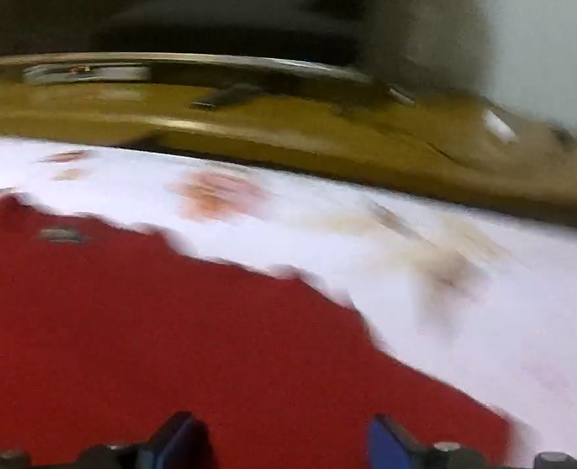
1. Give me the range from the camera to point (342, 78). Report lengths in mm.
769
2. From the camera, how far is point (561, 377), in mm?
197
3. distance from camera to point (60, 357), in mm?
179
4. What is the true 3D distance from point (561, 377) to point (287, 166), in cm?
50
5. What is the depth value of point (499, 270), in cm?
27
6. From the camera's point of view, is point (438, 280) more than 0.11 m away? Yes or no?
Yes.
